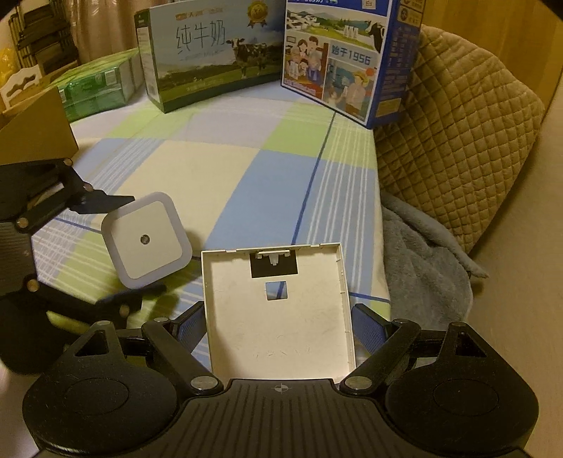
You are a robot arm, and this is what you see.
Question: What's the distance from my viewpoint to pixel (x=188, y=108)?
(a) 1333 millimetres (b) 221 millimetres (c) 402 millimetres (d) 732 millimetres
Answer: (c) 402 millimetres

Question: closer to camera: pixel (x=451, y=196) or pixel (x=184, y=159)?
(a) pixel (x=451, y=196) (b) pixel (x=184, y=159)
Answer: (b) pixel (x=184, y=159)

Question: Is the separation between pixel (x=339, y=276) and the camera under 300 millimetres?
(a) No (b) Yes
Answer: (b) Yes

Question: I'd like to know the distance between pixel (x=93, y=296) and pixel (x=188, y=108).
(a) 217 millimetres (b) 356 millimetres
Answer: (b) 356 millimetres

Question: From where this photo was taken, how far away is pixel (x=93, y=296)?
(a) 91 millimetres (b) 189 millimetres (c) 131 millimetres (d) 271 millimetres
Answer: (b) 189 millimetres

Question: distance from camera to pixel (x=480, y=243)?
(a) 425 millimetres (b) 640 millimetres (c) 965 millimetres
Answer: (b) 640 millimetres

Question: Camera-to-pixel (x=431, y=134) range?
(a) 434 millimetres (b) 182 millimetres (c) 118 millimetres (d) 281 millimetres
Answer: (a) 434 millimetres

Question: Between pixel (x=451, y=196) and pixel (x=480, y=243), what's the distance?
(a) 135 millimetres (b) 191 millimetres (c) 270 millimetres (d) 383 millimetres
Answer: (c) 270 millimetres

